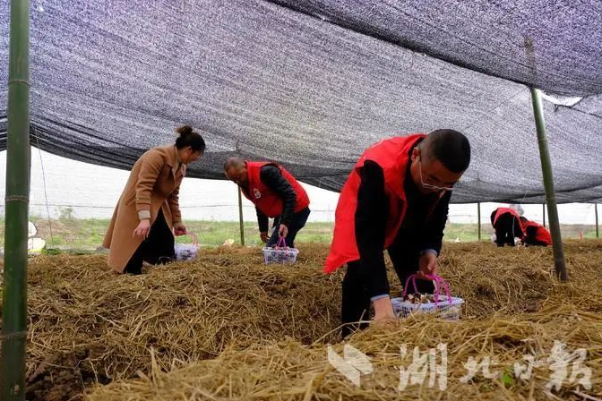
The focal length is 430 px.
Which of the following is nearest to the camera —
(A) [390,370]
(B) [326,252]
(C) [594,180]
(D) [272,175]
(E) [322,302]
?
(A) [390,370]

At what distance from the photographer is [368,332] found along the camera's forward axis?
4.74 feet

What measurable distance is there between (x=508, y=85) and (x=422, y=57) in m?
1.07

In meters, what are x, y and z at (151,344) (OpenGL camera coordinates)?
(-0.83, -0.80, -2.37)

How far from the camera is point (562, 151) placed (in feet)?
19.7

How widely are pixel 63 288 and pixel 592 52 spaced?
3.92 meters

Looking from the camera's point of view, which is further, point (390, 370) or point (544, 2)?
point (544, 2)

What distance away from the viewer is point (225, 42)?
3136mm

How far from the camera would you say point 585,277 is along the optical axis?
4.12 metres

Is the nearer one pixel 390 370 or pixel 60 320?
pixel 390 370

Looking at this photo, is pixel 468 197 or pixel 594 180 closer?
pixel 594 180

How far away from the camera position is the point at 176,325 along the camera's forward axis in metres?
2.54

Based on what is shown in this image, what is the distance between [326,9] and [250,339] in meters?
1.98

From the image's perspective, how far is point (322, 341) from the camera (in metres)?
2.59

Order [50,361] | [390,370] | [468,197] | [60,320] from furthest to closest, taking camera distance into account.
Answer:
[468,197], [60,320], [50,361], [390,370]

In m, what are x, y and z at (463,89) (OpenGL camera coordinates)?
(1.50, 1.02, -3.95)

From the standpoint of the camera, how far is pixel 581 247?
7.23 m

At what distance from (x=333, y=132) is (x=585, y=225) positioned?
18.2 metres

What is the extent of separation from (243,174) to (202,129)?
1074 mm

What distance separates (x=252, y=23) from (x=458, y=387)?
2652 millimetres

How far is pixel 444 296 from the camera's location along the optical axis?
2.13 m

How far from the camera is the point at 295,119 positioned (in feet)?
14.9

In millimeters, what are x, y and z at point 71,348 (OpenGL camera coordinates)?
(-1174, -757, -2176)
